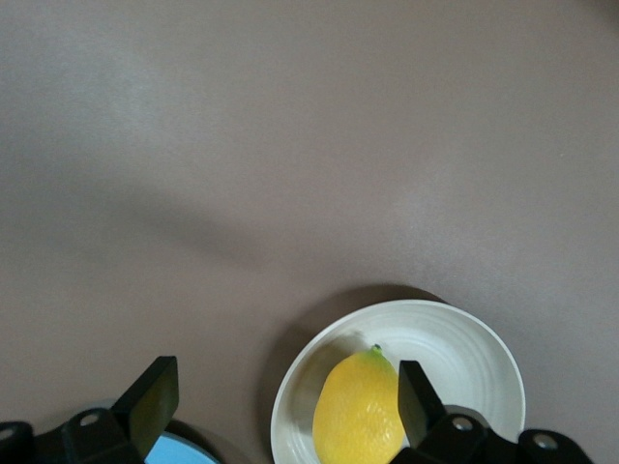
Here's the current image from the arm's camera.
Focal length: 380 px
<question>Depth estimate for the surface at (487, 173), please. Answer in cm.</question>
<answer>29 cm</answer>
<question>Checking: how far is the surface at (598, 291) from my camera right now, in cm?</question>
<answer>31 cm</answer>
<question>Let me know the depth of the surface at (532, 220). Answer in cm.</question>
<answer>30 cm</answer>
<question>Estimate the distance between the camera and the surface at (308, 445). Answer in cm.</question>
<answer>29 cm</answer>
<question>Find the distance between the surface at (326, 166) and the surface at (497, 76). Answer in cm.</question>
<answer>15 cm</answer>
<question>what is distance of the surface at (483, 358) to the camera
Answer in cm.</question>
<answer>29 cm</answer>
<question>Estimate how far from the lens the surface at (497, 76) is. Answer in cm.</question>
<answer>28 cm</answer>
